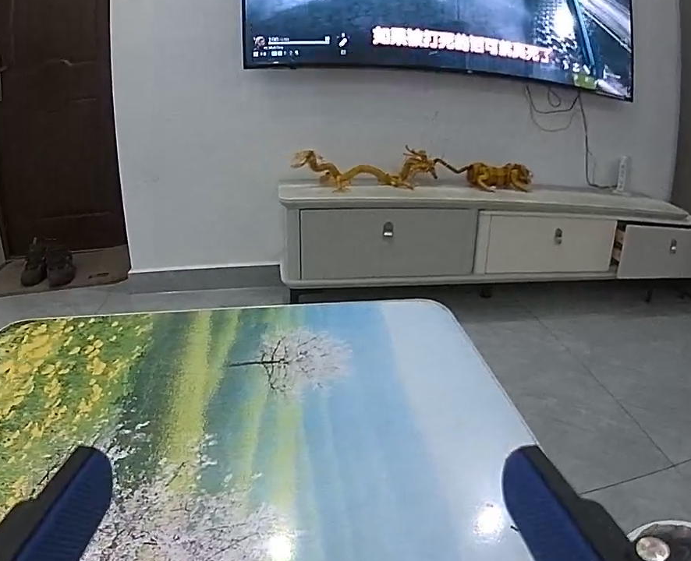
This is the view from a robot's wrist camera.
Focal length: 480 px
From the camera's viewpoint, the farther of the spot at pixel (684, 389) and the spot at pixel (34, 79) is the spot at pixel (34, 79).
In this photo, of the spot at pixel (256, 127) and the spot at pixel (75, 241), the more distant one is the spot at pixel (75, 241).
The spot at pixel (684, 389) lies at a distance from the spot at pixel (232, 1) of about 6.3 ft.
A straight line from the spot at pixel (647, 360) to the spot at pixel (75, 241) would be 8.5 ft long.
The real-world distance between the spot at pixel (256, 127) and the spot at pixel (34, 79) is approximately 4.5 ft.
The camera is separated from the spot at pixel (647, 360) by 4.4 ft.
